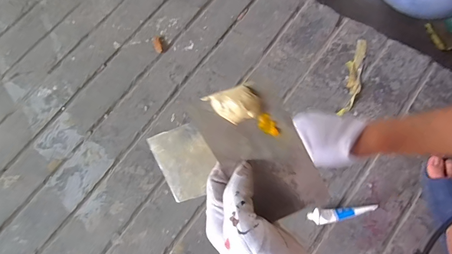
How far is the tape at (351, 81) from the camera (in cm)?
81.3
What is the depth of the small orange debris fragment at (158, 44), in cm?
92.7
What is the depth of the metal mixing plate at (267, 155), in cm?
29.5
